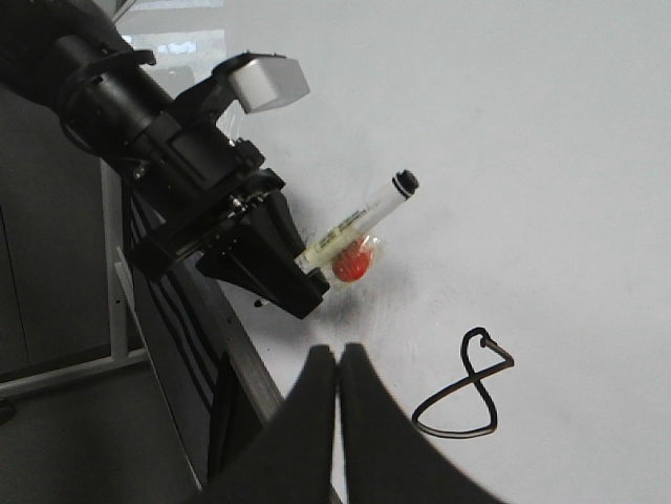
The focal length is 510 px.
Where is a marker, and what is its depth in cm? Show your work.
Position in the image: (404, 184)
Endpoints: (301, 269), (414, 176)
Apparent size = √((414 − 301)² + (269 − 176)²) = 146 px
Physical size ≈ 8.8 cm
Depth = focal length × physical size ÷ apparent size = 510 × 8.8 ÷ 146 = 30.7 cm
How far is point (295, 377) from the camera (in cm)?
36.3
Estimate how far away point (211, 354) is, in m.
0.579
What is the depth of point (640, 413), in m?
0.249
